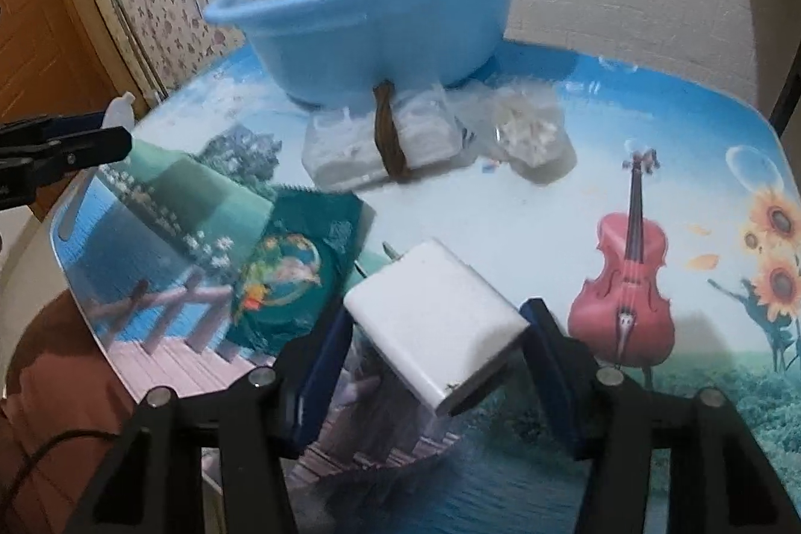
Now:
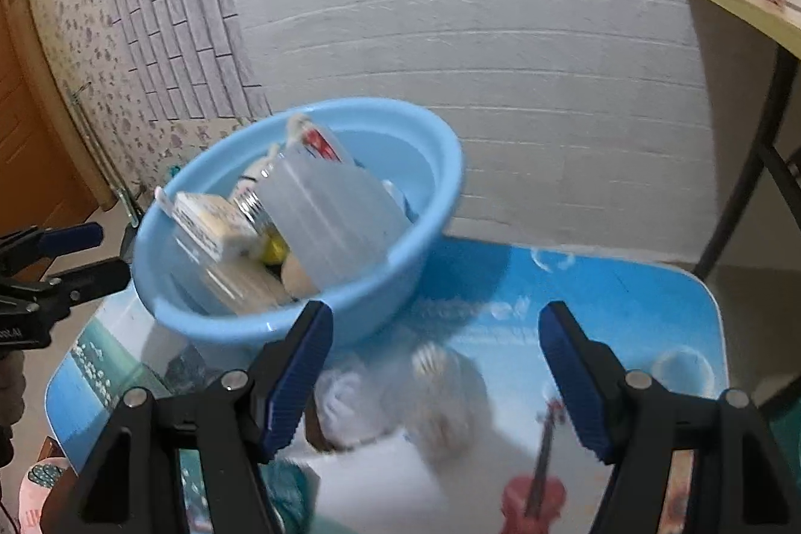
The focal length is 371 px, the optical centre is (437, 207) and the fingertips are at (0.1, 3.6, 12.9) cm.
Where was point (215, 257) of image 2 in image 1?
out of view
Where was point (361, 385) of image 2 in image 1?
[439, 99]
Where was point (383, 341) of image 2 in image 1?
[459, 88]
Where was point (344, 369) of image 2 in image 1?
[421, 89]
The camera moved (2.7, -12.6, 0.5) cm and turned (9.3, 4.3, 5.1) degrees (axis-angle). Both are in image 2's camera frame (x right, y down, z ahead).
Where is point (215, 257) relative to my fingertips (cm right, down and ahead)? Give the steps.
In image 1: out of view, so can't triangulate
Estimated depth ~ 20.5 cm
Right of the camera ~ -14.1 cm
Down from the camera ~ 3.2 cm
From the fingertips = (right, down, depth) - fingertips = (-14.1, 3.2, 20.5) - (0.1, 3.6, 12.9) = (-14.2, -0.4, 7.6) cm
Would the fingertips close on that exact spot? no
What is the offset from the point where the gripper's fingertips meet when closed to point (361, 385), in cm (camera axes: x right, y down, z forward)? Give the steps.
In image 1: (439, 99)
Lens distortion: too large to triangulate
Estimated depth ~ 18.9 cm
Right of the camera ~ -4.3 cm
Down from the camera ~ 10.1 cm
From the fingertips = (right, down, depth) - fingertips = (-4.3, 10.1, 18.9) - (0.1, 3.6, 12.9) = (-4.4, 6.5, 6.0) cm
Would the fingertips close on that exact spot? no
